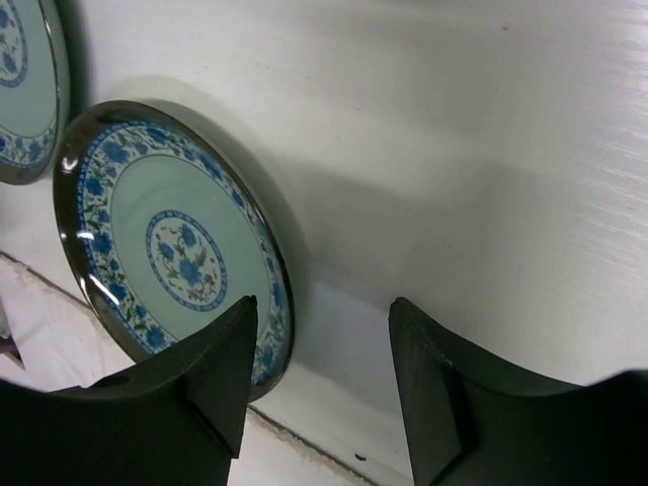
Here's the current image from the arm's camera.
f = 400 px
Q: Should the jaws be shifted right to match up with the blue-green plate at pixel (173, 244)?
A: no
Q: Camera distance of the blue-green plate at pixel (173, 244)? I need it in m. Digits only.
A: 0.198
